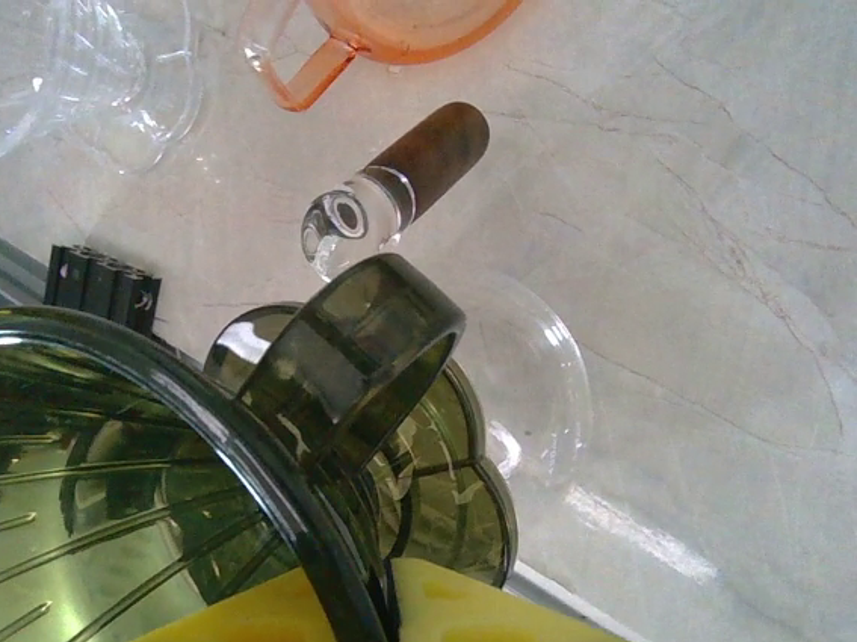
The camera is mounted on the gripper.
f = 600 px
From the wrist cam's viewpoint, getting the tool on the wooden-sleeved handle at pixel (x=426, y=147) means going up.
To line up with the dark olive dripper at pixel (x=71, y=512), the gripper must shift left.
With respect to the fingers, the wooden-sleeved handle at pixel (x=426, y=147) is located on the right.
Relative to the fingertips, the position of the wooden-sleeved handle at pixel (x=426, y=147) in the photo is higher.
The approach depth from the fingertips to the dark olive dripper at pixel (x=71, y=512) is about 3 cm.
